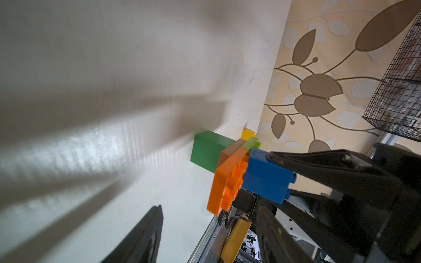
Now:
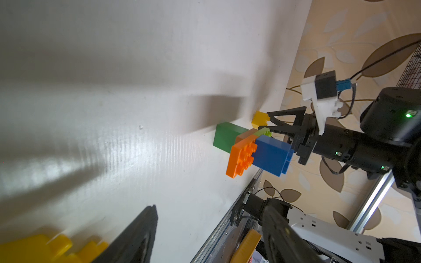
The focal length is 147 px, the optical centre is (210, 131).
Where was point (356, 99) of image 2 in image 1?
[348, 77]
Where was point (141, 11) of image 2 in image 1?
out of view
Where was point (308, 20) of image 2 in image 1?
out of view
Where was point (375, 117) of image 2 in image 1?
moved
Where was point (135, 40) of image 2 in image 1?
out of view
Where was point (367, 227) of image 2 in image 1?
hidden
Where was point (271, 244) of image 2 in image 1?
on the gripper
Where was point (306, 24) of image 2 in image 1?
out of view
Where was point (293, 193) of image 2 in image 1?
hidden
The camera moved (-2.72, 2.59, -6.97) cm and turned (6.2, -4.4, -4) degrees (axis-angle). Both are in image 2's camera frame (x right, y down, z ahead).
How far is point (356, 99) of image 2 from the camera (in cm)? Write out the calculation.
In image 1: (348, 77)
Lens distortion: small
With the camera's turn undone = (348, 77) rotated by (-6.2, 4.4, 4) degrees = (369, 101)
Parallax in x = 369 - 356 = 13 px
Pixels from centre = 369 - 210 = 159 px
Depth = (focal length * move right - pixels from centre * move ahead) / parallax = (147 * (-2.72) - 159 * (-6.97)) / 13 = (-399.84 - (-1108.23)) / 13 = 708.39 / 13 = 54.5 cm
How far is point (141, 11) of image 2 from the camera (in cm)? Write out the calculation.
In image 1: out of view, so can't triangulate
Estimated depth ~ 8.7 cm
